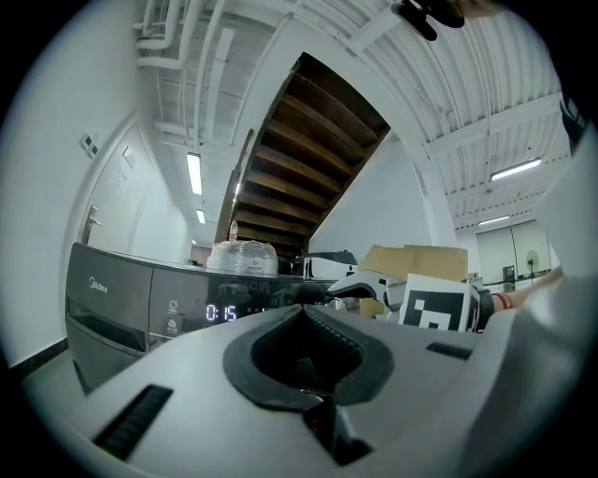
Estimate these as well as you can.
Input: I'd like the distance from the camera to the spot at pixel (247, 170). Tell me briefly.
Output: Looking through the camera, the spot at pixel (247, 170) is about 127 cm away.
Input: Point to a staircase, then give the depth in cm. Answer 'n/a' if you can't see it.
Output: (307, 149), 129 cm
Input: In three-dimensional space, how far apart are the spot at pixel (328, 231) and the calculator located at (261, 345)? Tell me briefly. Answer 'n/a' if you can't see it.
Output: n/a
